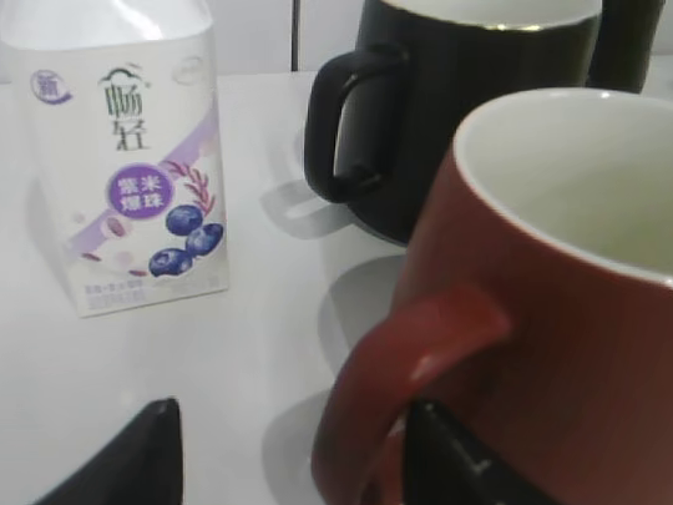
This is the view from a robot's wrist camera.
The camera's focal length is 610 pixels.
1. fingertips to the black mug at 429,61, forward component along the gripper's pointing direction only?
A. 0.113 m B. 0.311 m C. 0.515 m D. 0.188 m
A
2. fingertips to the red cup at 531,321, forward component along the gripper's pointing direction only in metres?
0.006 m.
3. Before grasping, in my camera's picture, do I need to go up or down to point straight at the red cup at 531,321?
A. down B. up
B
4. Can you see if the red cup at 531,321 is left of the fingertips?
A. No B. Yes
A
